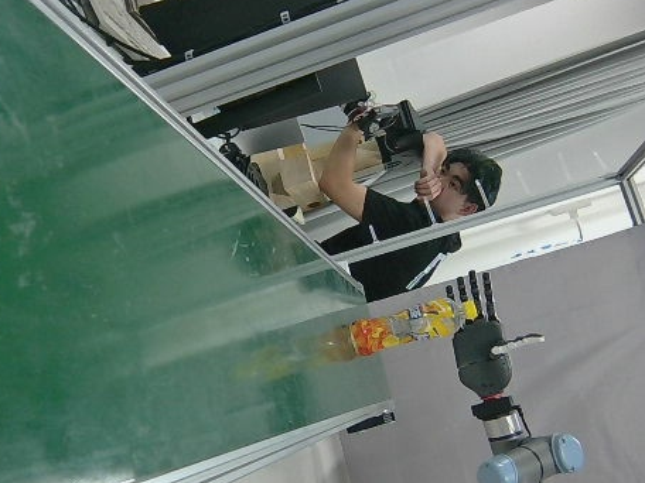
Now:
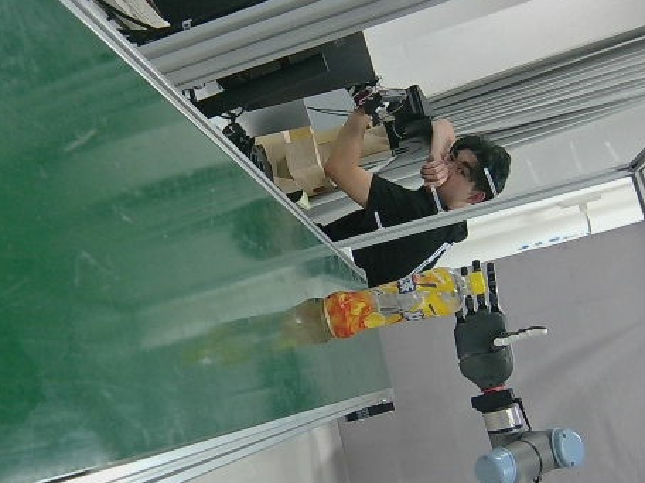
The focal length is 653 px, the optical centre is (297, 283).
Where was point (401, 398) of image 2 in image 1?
[401, 409]
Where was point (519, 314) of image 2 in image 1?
[516, 322]
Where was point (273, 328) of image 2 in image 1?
[280, 344]
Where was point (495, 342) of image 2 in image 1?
[493, 350]
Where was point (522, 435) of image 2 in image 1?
[522, 442]
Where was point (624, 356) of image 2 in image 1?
[619, 361]
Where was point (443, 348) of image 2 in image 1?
[441, 357]
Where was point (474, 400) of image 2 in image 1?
[474, 408]
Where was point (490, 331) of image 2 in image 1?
[487, 339]
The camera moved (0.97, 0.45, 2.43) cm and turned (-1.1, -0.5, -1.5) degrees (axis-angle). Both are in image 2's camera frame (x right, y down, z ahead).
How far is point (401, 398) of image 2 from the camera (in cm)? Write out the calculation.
Match in image 1: (401, 409)
Lens distortion: small
With the camera's turn undone = (401, 409) rotated by (1.1, 0.5, 1.5) degrees = (403, 399)
Disparity in x = 403 - 401 = 2 px, too small to triangulate
Depth: about 169.7 cm
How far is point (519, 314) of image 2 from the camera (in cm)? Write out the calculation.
Match in image 1: (516, 322)
Lens distortion: small
With the camera's turn undone = (516, 322) rotated by (1.1, 0.5, 1.5) degrees = (521, 315)
Disparity in x = 521 - 519 = 2 px, too small to triangulate
Depth: about 165.6 cm
